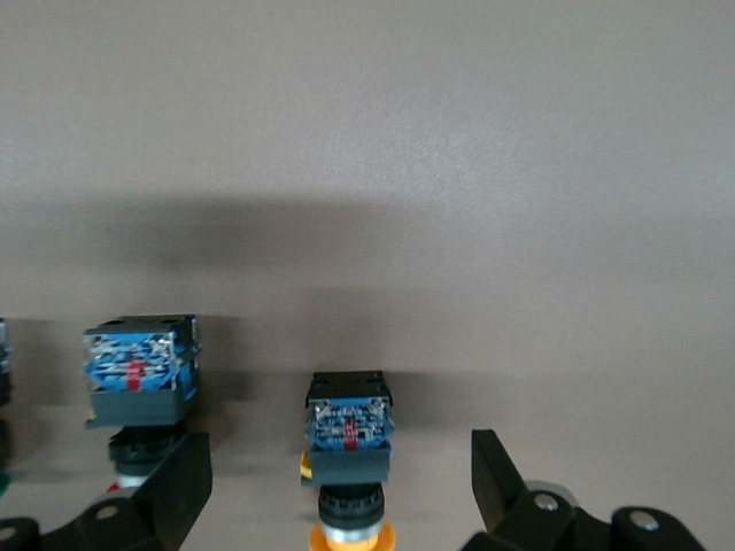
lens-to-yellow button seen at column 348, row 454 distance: 18.6 cm
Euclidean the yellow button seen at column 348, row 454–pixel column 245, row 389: 5.9 cm
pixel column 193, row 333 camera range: 19.9 cm
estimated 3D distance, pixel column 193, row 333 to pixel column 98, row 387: 4.2 cm
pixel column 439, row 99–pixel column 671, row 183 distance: 11.4 cm
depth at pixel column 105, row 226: 19.3 cm
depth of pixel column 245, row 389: 21.0 cm
